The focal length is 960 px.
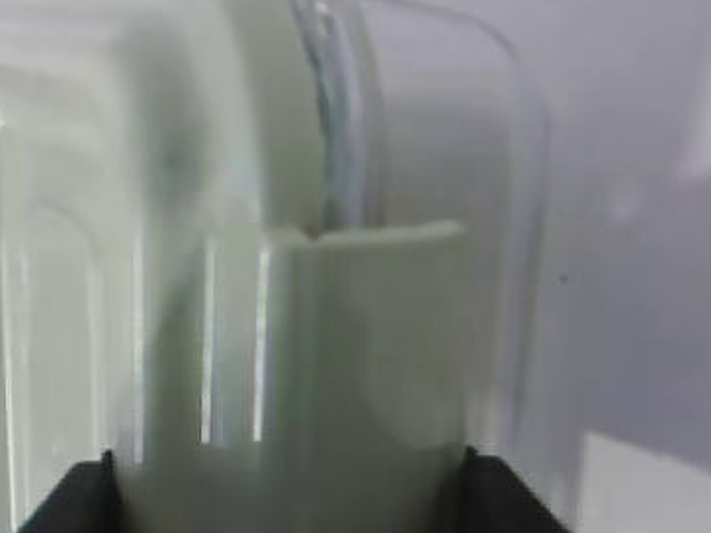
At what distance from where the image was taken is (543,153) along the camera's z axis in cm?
13.8

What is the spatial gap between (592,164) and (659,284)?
18 millimetres

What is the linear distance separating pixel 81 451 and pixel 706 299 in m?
0.082

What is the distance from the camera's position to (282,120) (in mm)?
92

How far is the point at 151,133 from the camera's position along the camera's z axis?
97 mm

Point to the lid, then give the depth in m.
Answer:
[231, 270], 0.092 m

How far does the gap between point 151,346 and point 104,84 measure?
0.029m

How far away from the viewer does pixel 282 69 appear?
0.305 ft

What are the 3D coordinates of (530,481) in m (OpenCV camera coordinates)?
(0.027, 0.033, 0.150)

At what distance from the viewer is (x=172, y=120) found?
9.6cm

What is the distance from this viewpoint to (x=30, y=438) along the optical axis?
13.7cm

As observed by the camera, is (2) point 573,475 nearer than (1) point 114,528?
No

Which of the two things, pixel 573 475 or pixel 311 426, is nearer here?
pixel 311 426

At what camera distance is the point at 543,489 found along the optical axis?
0.485 ft

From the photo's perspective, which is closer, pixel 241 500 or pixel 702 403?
pixel 241 500

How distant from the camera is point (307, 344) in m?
0.089

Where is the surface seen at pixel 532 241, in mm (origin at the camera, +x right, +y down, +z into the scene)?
(26, -4, 142)

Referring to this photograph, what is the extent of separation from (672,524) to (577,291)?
33mm
